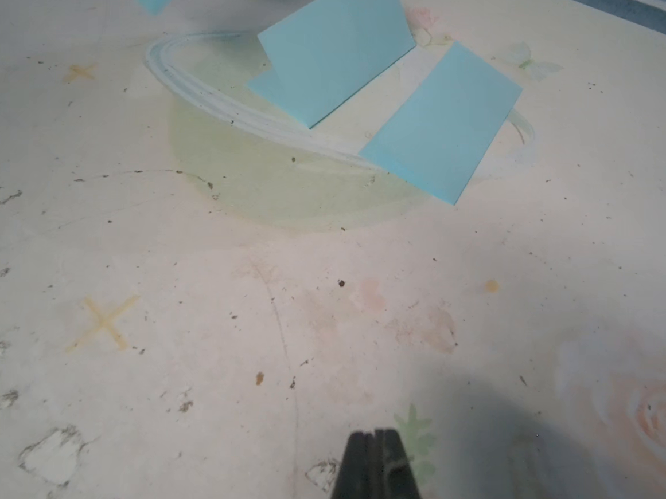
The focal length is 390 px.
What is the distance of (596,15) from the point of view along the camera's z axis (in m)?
0.314

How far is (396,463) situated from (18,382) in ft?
0.554

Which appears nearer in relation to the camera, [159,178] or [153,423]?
[153,423]

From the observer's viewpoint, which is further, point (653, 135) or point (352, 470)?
point (653, 135)

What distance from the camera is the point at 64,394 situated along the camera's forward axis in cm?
17.0

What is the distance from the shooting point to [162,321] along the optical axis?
18.4 cm

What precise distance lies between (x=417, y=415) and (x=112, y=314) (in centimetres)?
14.2

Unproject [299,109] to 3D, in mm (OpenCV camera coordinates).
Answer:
(-20, -84, 248)

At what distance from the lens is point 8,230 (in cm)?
21.2

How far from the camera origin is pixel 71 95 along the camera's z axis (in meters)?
0.265

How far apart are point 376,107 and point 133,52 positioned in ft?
0.604

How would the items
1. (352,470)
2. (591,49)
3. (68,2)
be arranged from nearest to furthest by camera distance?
(352,470), (591,49), (68,2)

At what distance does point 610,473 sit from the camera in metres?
0.146

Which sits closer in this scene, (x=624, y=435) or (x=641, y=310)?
(x=624, y=435)

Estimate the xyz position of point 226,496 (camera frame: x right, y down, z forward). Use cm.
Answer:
(-3.8, 8.4, 14.9)

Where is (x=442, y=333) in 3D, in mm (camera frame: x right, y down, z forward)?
(51, 36, 176)

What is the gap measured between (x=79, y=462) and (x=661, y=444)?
227mm

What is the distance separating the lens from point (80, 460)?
6.21 inches

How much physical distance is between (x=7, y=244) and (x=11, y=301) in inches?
1.28

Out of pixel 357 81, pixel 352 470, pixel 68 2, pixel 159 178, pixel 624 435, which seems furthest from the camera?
pixel 68 2

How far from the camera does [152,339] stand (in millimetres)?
180

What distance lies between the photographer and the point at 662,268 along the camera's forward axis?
0.189m

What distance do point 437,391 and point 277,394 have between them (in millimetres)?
67
